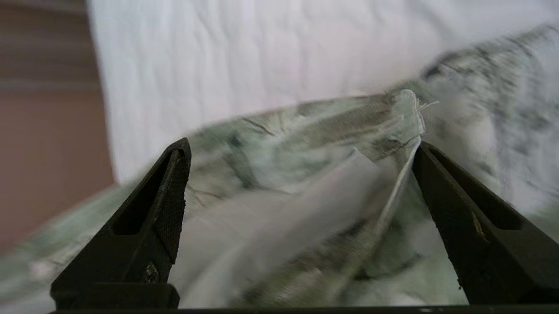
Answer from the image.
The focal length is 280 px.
> how far away is the point at (400,29) from the camera in this shot
Tell me briefly.
The camera is 193 millimetres from the point at (400,29).
> Find the depth of the point at (131,76). Tell me briefly.
538 millimetres or so.
> What's the camera depth reading for the point at (289,15)? Tell me briefly.
The depth is 269 millimetres.
> So which is further, the point at (505,27) or the point at (164,49)? Tell me briefly.
I'd go with the point at (164,49).
> Is the point at (159,20) further away from the camera than the point at (429,65)? True or false?
True.
> Can you measure the point at (429,65) to the point at (505,27)? Tell me briefly.
I get 44 millimetres.
> Find the distance between the point at (400,29) and the point at (164,49). Tell me briefly.
The distance is about 374 millimetres.
> If I drew a straight line from the point at (289,15) to the point at (131,76), how long would it be? Tell me briefly.
Around 402 millimetres, point to point.
